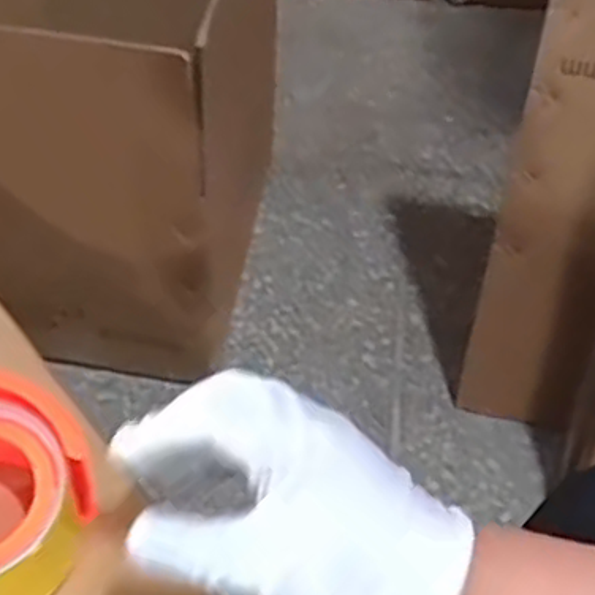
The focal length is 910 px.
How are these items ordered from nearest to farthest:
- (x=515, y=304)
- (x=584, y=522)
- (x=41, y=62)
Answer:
(x=584, y=522)
(x=41, y=62)
(x=515, y=304)

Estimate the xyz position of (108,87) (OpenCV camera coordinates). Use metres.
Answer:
(-0.137, -0.152, 0.647)

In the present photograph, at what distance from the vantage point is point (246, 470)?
0.356 metres

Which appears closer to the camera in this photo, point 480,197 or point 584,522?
point 584,522

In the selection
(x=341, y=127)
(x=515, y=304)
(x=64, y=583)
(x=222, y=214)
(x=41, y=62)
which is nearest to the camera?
(x=64, y=583)

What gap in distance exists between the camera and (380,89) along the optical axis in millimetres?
1278

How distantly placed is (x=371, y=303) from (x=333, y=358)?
91 mm

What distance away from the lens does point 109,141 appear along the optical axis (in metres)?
0.696

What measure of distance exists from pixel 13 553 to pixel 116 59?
377mm

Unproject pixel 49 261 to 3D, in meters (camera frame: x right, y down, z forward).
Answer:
(-0.242, -0.035, 0.878)

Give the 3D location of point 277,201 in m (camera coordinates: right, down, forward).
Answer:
(-0.025, -0.121, 1.155)

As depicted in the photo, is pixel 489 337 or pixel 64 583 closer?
pixel 64 583

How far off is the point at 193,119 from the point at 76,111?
8.9 centimetres

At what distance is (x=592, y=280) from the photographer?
85.7 centimetres

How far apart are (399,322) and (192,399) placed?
696 millimetres

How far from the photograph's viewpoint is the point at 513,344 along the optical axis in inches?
36.59

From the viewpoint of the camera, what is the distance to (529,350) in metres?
0.924

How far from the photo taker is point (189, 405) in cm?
37.0

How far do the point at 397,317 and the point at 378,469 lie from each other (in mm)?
686

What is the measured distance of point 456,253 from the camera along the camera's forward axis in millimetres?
1119

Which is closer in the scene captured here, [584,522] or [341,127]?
[584,522]

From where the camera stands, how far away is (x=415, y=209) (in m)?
1.168

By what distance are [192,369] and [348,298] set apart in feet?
0.681
